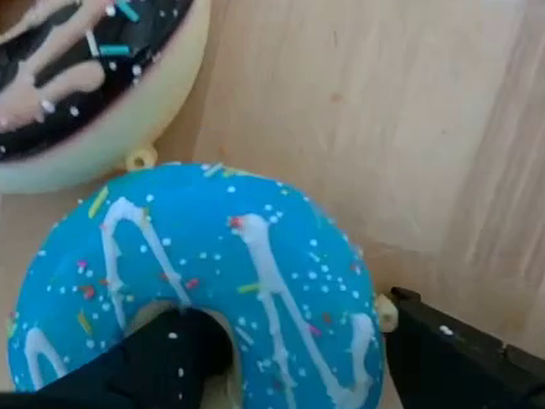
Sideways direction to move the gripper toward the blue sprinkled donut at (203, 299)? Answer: left
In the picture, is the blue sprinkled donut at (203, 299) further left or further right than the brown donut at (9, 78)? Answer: right
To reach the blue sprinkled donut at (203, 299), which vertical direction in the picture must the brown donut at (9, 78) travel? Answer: down
